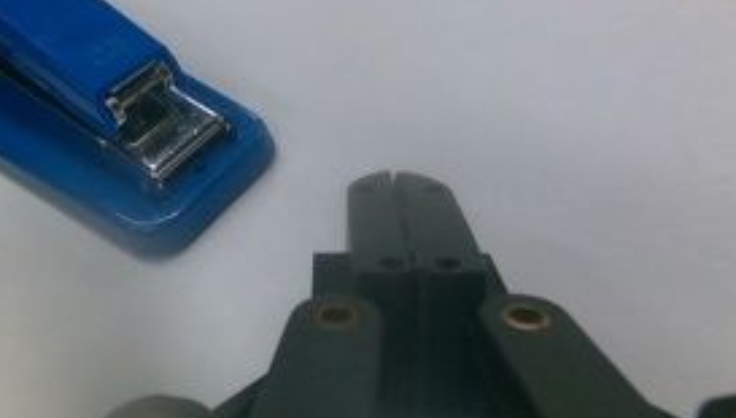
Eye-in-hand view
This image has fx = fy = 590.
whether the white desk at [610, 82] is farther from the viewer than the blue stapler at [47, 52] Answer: Yes
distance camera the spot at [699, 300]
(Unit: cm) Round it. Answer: Its depth is about 14 cm.
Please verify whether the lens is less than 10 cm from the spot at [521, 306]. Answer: Yes
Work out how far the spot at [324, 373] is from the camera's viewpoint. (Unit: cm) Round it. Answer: Roughly 6 cm.
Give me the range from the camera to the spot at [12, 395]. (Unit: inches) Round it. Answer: About 5 in.
